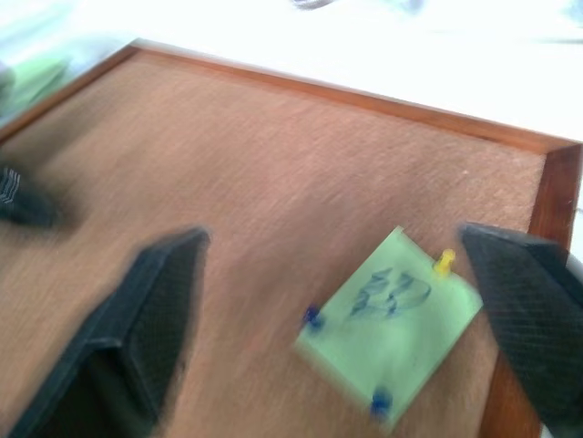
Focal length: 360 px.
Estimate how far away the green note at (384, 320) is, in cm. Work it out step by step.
Actual size ≈ 5.3 cm
Endpoints: (342, 285), (438, 364)
Apparent size = √((438 - 342)² + (364 - 285)²) = 124 px
Distance = focal length · actual size / apparent size = 360 · 5.3 / 124 = 15.4 cm
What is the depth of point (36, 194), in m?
0.213
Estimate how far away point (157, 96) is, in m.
0.308
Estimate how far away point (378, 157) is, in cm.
23.4
